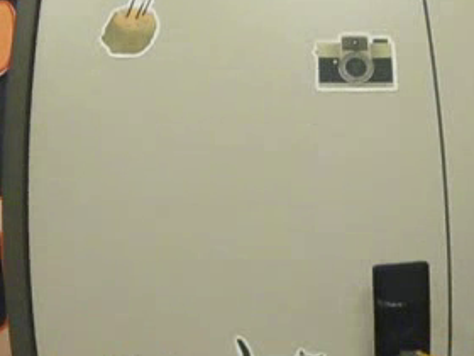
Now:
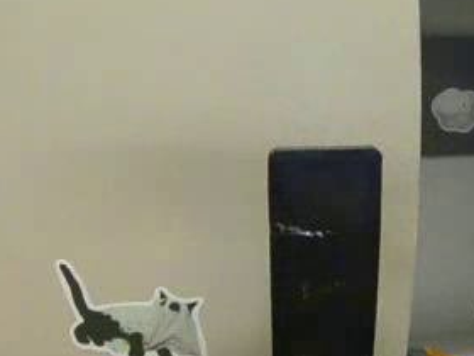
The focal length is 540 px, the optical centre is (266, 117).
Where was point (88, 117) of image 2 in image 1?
[259, 249]
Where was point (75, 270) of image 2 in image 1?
[246, 341]
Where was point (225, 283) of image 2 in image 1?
[342, 342]
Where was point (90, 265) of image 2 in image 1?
[255, 336]
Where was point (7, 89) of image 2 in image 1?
[204, 232]
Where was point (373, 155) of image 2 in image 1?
[424, 265]
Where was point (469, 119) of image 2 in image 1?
out of view
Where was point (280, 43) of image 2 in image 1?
[369, 204]
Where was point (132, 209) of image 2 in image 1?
[285, 301]
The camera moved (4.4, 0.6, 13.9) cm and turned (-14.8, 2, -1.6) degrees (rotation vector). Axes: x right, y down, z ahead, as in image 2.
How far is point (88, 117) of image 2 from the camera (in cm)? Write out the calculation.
Same point in image 1: (259, 249)
Lens distortion: too large to triangulate
Depth ≈ 17.5 cm
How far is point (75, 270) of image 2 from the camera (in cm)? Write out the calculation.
Same point in image 1: (246, 341)
Lens distortion: too large to triangulate
Depth ≈ 18.0 cm
